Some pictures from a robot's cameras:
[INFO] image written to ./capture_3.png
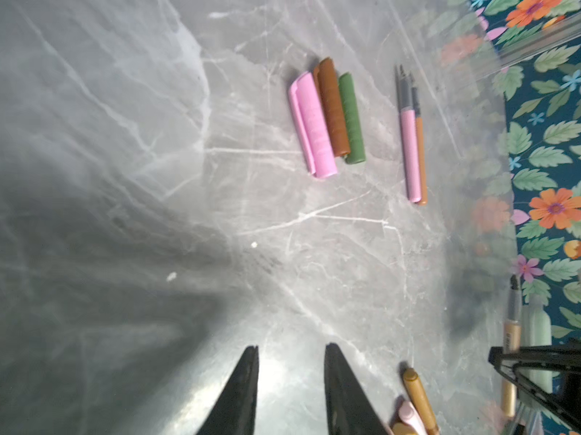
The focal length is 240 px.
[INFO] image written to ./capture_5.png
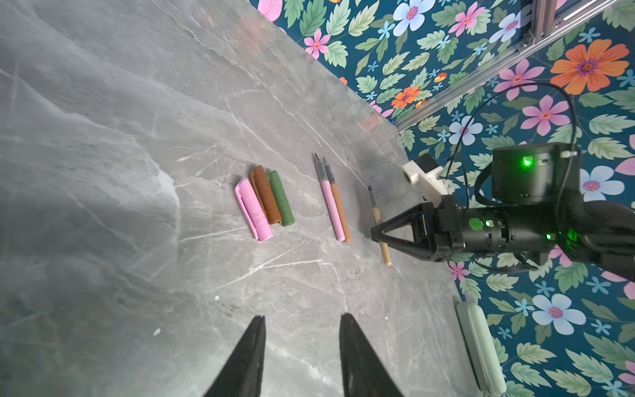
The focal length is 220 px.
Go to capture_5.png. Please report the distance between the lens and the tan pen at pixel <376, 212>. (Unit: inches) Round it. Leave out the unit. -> 15
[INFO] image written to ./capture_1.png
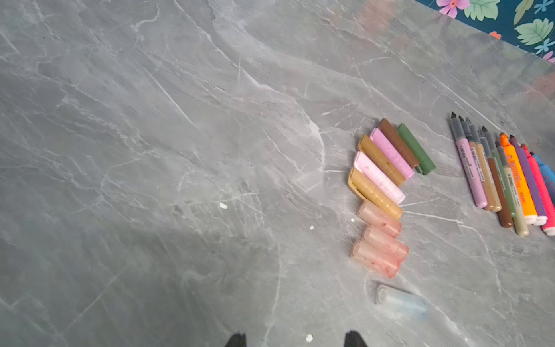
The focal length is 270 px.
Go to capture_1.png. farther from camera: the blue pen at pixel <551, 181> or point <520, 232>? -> blue pen at pixel <551, 181>
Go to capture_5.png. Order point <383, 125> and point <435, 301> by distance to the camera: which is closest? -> point <435, 301>
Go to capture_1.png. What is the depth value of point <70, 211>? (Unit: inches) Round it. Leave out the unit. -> 7
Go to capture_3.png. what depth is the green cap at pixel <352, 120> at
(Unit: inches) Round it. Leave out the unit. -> 7
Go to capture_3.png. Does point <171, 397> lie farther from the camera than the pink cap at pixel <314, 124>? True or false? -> False
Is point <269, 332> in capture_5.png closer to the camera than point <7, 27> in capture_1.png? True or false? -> True
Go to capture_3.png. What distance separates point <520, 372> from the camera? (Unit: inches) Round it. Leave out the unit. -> 9
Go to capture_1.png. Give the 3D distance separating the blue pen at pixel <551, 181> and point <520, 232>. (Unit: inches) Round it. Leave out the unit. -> 5
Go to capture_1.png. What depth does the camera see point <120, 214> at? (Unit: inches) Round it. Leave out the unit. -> 7
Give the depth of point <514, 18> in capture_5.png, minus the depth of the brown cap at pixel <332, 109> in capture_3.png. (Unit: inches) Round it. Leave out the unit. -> 15
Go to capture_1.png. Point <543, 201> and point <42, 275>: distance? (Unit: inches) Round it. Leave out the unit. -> 18
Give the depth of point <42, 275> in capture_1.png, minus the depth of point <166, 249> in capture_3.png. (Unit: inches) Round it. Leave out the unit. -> 2
